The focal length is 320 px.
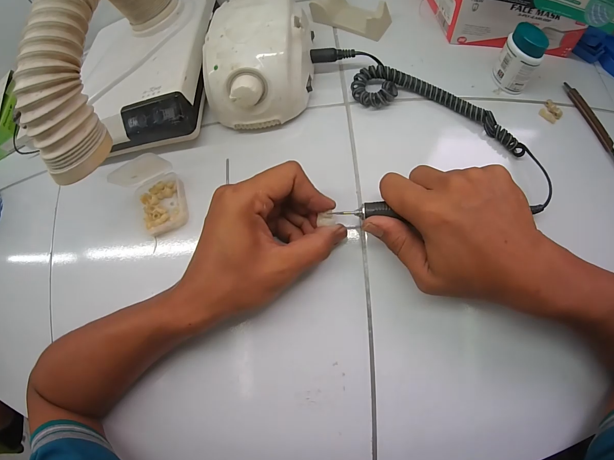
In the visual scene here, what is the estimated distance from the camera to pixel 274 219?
0.264 m

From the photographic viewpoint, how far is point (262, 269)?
21.7 cm

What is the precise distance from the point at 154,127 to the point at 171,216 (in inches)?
3.62

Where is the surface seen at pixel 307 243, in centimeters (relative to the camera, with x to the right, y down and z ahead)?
(0.1, 1.0, 23.4)

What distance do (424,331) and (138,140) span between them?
13.04 inches

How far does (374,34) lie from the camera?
1.022ft

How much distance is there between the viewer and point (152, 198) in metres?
0.301

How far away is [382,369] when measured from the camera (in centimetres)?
24.6

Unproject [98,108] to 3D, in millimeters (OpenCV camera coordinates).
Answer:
(-227, -131, 269)

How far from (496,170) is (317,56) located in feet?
0.679

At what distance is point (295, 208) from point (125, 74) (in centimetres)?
24.4

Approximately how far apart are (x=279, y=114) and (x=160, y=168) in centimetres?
13.0

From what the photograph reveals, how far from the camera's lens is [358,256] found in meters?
0.271

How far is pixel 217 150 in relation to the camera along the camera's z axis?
317 mm

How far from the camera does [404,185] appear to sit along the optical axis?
22.4cm

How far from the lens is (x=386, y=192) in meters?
0.236

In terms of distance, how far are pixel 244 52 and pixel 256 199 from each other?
0.142 meters

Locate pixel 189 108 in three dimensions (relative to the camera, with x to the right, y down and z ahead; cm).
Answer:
(-11.4, -11.8, 27.5)
